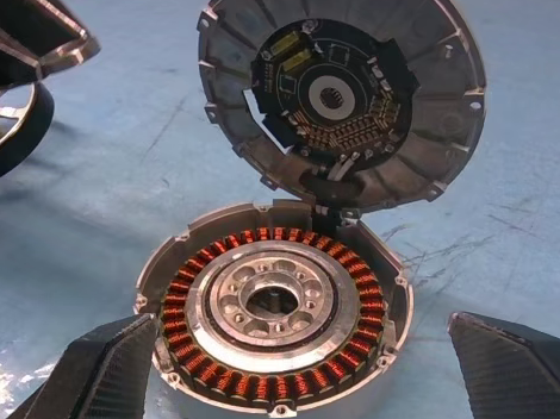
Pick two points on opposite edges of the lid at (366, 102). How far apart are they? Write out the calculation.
Actual size: about 9.2 cm
Opposite edges: (209, 102), (484, 102)
Size in the image = 484 - 209 = 275 px
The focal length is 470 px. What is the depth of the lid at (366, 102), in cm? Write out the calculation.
Distance = focal length * actual size / size in the image = 470 * 9.2 / 275 = 15.7 cm
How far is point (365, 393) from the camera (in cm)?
14.0
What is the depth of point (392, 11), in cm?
12.2
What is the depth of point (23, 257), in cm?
22.9
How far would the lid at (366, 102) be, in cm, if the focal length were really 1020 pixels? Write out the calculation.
Distance = focal length * actual size / size in the image = 1020 * 9.2 / 275 = 34.1 cm
